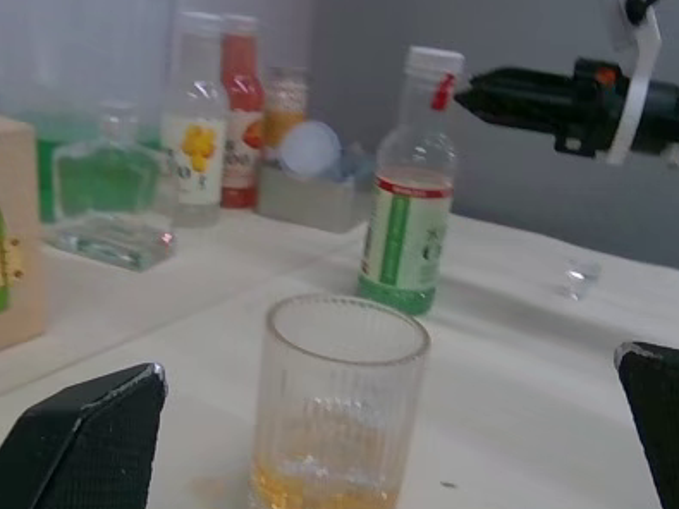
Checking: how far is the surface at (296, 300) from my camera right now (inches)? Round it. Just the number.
12
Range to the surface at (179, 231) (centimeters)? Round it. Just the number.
64
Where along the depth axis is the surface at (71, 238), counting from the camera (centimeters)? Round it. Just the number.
55
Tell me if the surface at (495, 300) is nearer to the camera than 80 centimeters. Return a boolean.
True
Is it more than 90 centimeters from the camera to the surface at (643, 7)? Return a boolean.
False
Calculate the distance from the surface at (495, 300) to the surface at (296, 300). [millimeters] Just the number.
323
